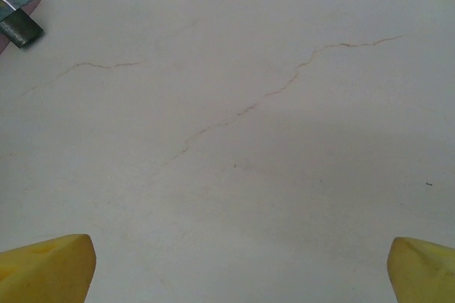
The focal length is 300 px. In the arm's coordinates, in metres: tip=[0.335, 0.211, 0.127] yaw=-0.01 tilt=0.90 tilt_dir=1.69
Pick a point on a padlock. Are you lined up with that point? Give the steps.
Padlock: pixel (18, 26)
Going straight down, the gripper lands at: (270, 265)
Error right in the image ~ -0.250 m
Error up in the image ~ 0.231 m
Image right, in the arm's axes = (cos(yaw), sin(yaw)) = (cos(-0.01), sin(-0.01)) = (1.000, -0.010)
Image up, in the arm's axes = (-sin(yaw), cos(yaw)) = (0.010, 1.000)
Move = error right * image right + error up * image up = -0.250 * (1.000, -0.010) + 0.231 * (0.010, 1.000) = (-0.248, 0.234) m
Goal = tip + move = (0.335, 0.211) + (-0.248, 0.234) = (0.087, 0.445) m
Length of the move = sqrt((-0.248)**2 + 0.234**2) = 0.341 m
Lined up (within 0.02 m)? 0.341 >= 0.02, so no
